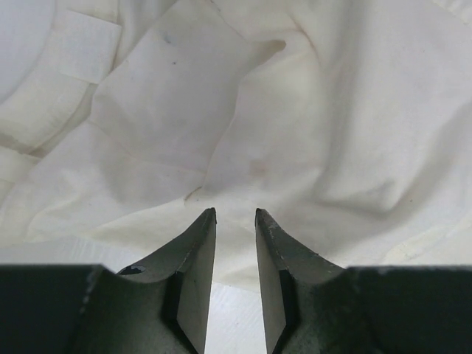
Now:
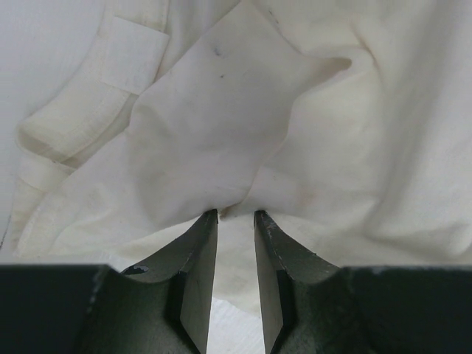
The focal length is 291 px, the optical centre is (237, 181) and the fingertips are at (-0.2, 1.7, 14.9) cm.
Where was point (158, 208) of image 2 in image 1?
[126, 190]
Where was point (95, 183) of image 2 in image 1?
[62, 170]
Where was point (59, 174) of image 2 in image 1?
[26, 164]
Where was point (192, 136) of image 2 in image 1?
[151, 120]
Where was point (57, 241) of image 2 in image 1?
[30, 227]
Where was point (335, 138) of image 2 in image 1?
[281, 115]
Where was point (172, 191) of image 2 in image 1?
[138, 173]
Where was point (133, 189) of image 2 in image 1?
[99, 174]
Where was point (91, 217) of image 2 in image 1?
[61, 203]
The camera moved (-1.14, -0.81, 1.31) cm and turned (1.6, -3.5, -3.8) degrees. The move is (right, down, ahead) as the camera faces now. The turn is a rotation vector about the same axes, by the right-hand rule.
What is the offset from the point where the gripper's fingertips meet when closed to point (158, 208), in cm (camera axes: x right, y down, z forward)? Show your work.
Same point in image 1: (126, 190)
Lens distortion: small
Without the rotation = (126, 190) rotated by (-1.6, 3.5, 3.8) degrees = (145, 191)
Parallax in y = 191 - 208 = -17 px
Pixels from centre = 191 - 181 = 10 px
Depth = (focal length * move down - pixels from centre * move ahead) / parallax = (291 * (-0.81) - 10 * 1.31) / (-17) = (-235.71 - 13.1) / (-17) = -248.81 / (-17) = 14.6 cm
Right of the camera = (x - centre x) * depth / focal length = (158 - 237) * 14.6 / 291 = -4.0 cm
Down from the camera = (y - centre y) * depth / focal length = (208 - 181) * 14.6 / 291 = 1.4 cm
From the fingertips = (right, down, depth) - fingertips = (-4.0, 1.4, 14.6) - (-0.2, 1.7, 14.9) = (-3.8, -0.3, -0.3) cm
Would closing now pinch that exact spot? maybe
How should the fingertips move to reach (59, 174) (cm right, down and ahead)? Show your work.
Same point in image 1: (26, 164)
Lens distortion: small
Without the rotation = (26, 164) rotated by (-1.6, 3.5, 3.8) degrees = (54, 160)
Parallax in y = 160 - 174 = -14 px
Pixels from centre = 160 - 181 = -21 px
Depth = (focal length * move down - pixels from centre * move ahead) / parallax = (291 * (-0.81) - (-21) * 1.31) / (-14) = (-235.71 - (-27.51)) / (-14) = -208.2 / (-14) = 14.9 cm
Right of the camera ~ -9.3 cm
Down from the camera ~ -0.4 cm
From the fingertips = (right, down, depth) - fingertips = (-9.3, -0.4, 14.9) - (-0.2, 1.7, 14.9) = (-9.1, -2.1, 0.0) cm
Would closing now pinch that exact spot? no
